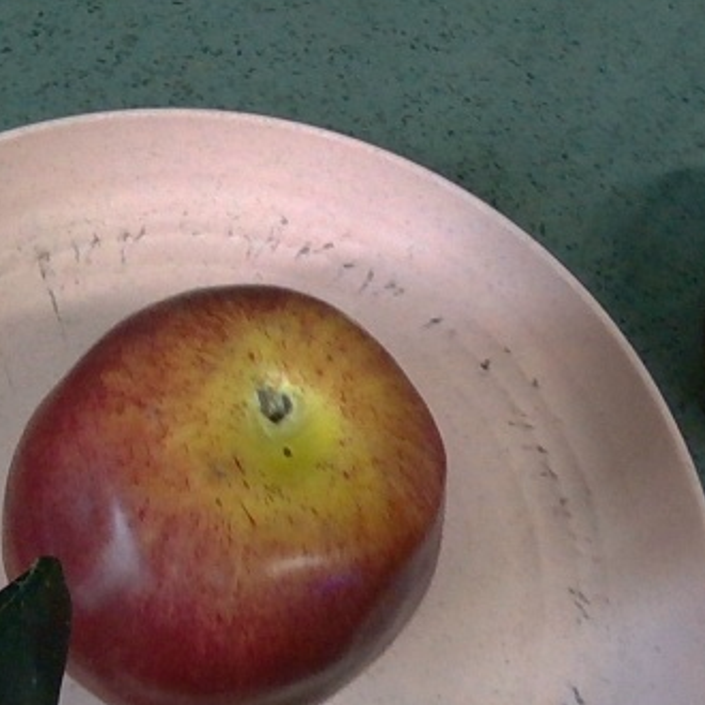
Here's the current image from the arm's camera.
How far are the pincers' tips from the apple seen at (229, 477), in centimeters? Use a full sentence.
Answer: From the fingertips, the distance to the apple seen at (229, 477) comes to 3.5 cm.
